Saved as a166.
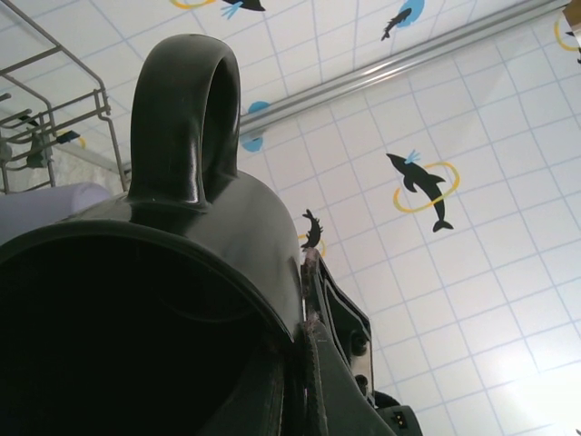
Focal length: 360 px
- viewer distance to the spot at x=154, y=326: 0.14 metres.
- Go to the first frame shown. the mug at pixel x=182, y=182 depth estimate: 0.09 metres.
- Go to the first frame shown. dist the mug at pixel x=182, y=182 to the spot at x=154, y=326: 0.08 metres.
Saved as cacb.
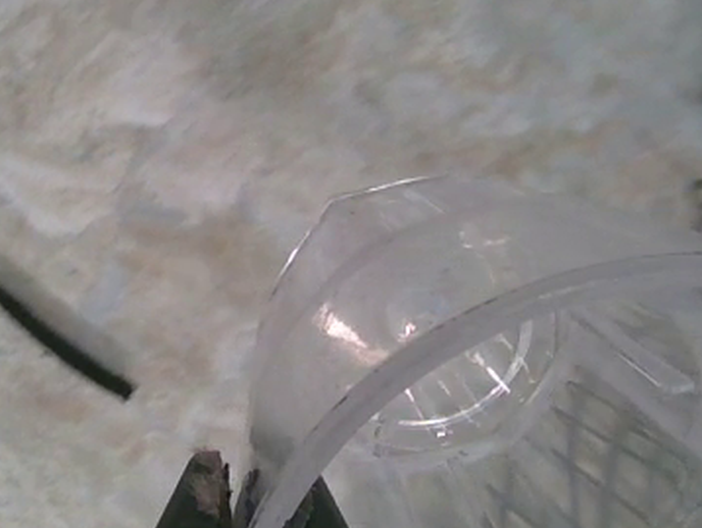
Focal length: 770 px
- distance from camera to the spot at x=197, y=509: 0.08 metres.
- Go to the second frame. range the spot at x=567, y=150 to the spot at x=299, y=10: 0.13 metres.
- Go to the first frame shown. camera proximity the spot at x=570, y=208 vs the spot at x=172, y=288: The spot at x=172, y=288.
